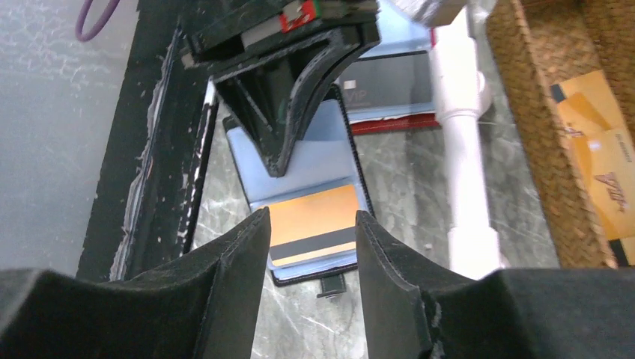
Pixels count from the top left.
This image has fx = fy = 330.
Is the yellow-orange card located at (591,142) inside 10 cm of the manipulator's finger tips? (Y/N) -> N
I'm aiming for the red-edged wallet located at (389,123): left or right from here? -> Right
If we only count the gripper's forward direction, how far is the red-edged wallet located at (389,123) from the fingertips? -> About 15.3 cm
